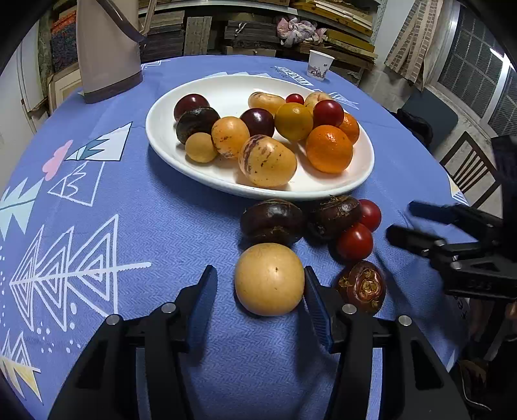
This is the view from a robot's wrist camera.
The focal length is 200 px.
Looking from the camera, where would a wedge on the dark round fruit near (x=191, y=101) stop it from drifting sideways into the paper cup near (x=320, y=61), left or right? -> right
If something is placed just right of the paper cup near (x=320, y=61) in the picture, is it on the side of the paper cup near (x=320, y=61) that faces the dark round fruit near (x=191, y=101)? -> no
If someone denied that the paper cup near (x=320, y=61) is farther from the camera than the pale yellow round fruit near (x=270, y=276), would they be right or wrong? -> wrong
